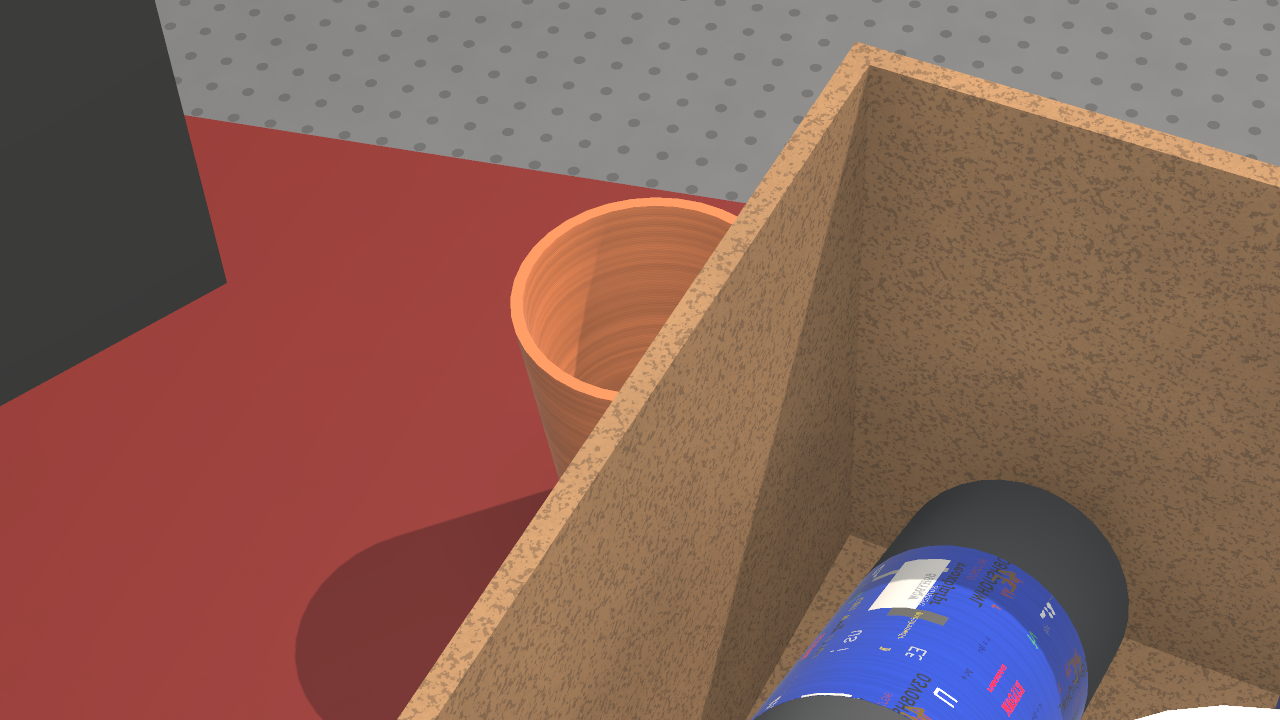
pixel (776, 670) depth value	59.4cm
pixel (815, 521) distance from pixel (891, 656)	10.4cm
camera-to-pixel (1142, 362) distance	52.2cm
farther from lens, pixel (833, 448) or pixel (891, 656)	pixel (833, 448)
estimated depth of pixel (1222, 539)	55.1cm
